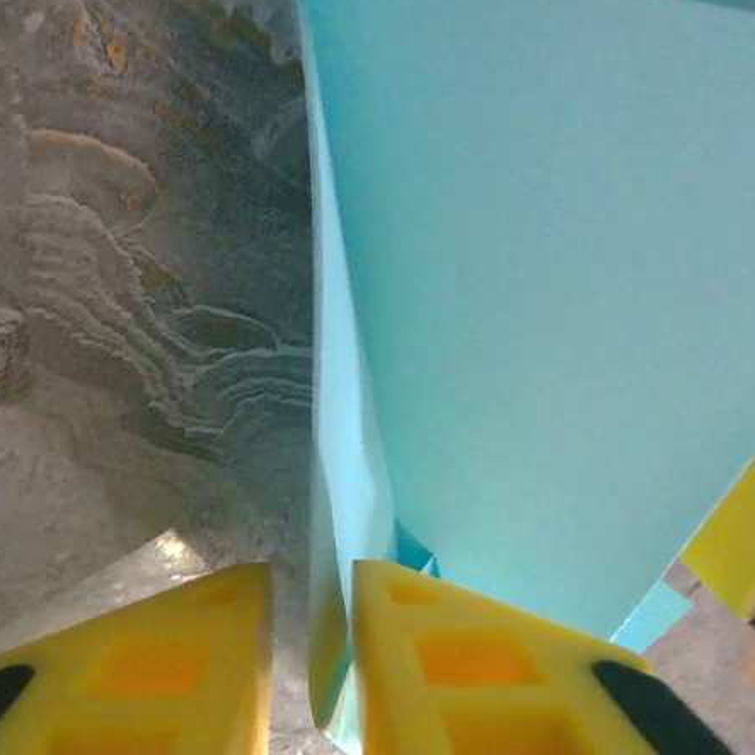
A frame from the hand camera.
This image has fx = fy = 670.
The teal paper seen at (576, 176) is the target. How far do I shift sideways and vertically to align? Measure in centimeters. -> It needs 3.6 cm to the right and 5.4 cm up.
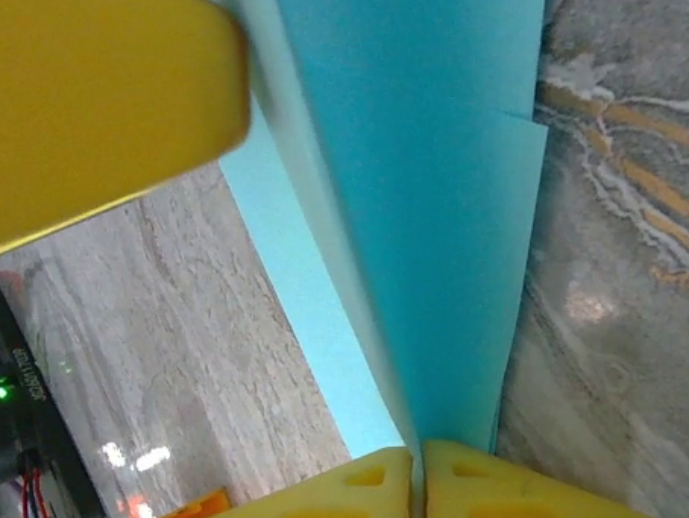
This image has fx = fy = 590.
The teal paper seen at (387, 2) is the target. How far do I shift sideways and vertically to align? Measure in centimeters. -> It needs 0.4 cm to the left and 6.8 cm up.
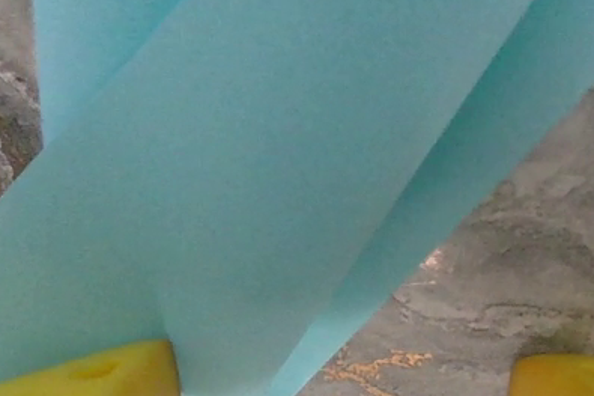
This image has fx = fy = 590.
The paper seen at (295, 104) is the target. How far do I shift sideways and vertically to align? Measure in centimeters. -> It needs 0.9 cm to the left and 4.4 cm up.
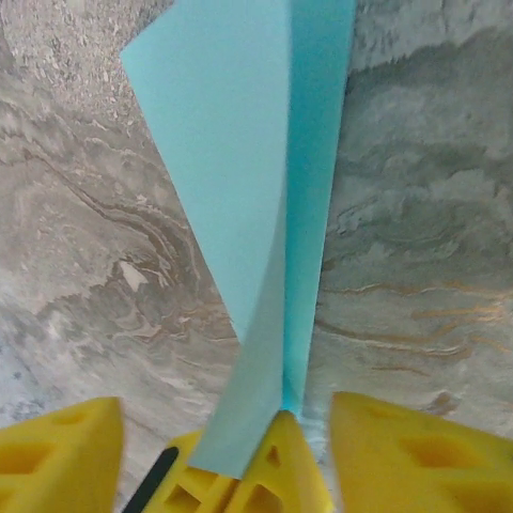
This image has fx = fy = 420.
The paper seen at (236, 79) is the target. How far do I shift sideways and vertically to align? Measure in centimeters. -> It needs 0.3 cm to the right and 6.7 cm up.
